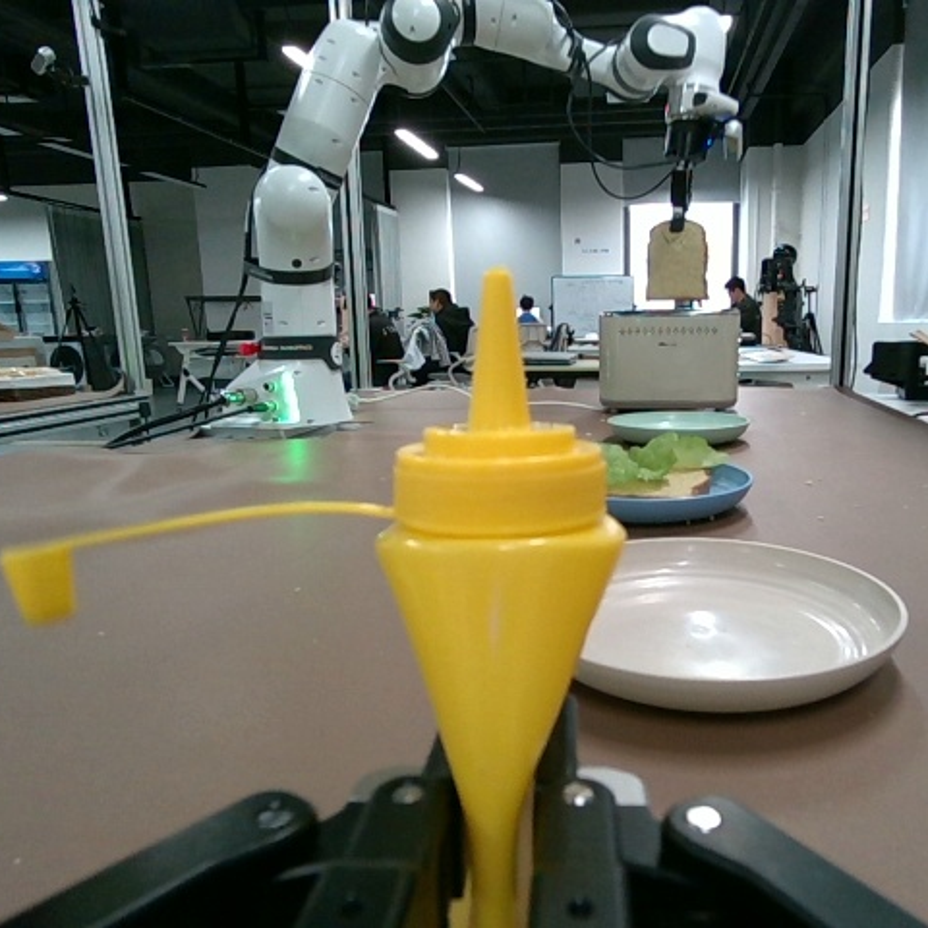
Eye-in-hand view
> Is it an upward or downward move in the gripper's image to point at the yellow squeeze bottle at x=503, y=522?
up
> Report the depth value at the yellow squeeze bottle at x=503, y=522. In cm, please. Just the number.
12.1
